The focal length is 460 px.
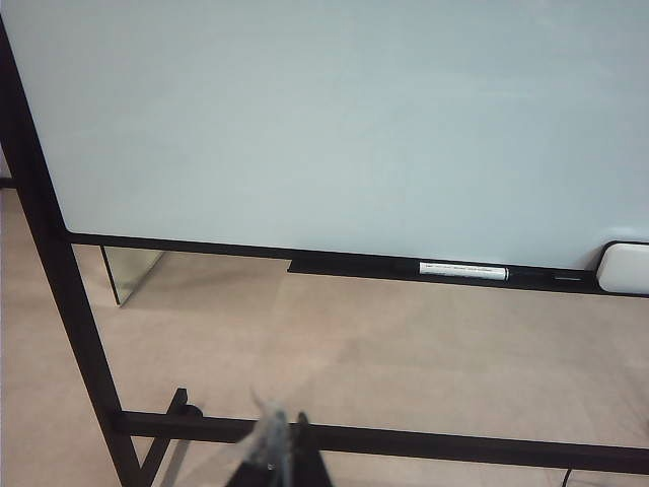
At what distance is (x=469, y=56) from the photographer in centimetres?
45.3

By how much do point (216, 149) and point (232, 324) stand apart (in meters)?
1.04

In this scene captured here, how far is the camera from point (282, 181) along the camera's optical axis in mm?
538

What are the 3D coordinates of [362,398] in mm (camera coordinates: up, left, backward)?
(-413, -79, -1240)

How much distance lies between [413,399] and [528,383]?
33.8 cm

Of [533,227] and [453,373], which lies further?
[453,373]

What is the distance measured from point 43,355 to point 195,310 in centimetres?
44.1

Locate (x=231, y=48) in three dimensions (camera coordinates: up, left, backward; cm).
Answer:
(19.8, 10.2, -46.6)

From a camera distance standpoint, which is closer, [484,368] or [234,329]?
[484,368]

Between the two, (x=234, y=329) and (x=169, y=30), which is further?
(x=234, y=329)

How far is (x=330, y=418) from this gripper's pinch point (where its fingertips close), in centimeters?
116.3

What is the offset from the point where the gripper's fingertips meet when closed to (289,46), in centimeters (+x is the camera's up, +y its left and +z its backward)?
(23.6, 3.4, -36.6)

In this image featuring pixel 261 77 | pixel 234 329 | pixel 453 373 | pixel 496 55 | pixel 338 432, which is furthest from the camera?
pixel 234 329

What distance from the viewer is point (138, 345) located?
4.575 feet

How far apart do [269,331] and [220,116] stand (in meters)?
1.04

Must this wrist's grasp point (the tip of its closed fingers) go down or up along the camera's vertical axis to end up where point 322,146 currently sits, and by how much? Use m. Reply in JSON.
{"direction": "up", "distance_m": 0.147}

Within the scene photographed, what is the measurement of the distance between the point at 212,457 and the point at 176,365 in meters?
0.33

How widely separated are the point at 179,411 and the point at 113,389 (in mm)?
381

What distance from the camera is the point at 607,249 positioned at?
0.54 m

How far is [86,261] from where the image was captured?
1768 millimetres

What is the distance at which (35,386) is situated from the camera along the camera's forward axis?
125.3 centimetres

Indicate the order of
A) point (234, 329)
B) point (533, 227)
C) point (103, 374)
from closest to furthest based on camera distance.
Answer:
point (533, 227) < point (103, 374) < point (234, 329)

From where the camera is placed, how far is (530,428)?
1.17m

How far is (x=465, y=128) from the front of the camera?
49.0 centimetres

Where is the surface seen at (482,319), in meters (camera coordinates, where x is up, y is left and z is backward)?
(-0.246, -0.492, -1.525)

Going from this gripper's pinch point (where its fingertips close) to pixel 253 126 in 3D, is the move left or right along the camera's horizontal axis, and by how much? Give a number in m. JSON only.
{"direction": "left", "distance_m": 0.079}

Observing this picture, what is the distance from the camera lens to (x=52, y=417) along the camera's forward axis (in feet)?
3.84
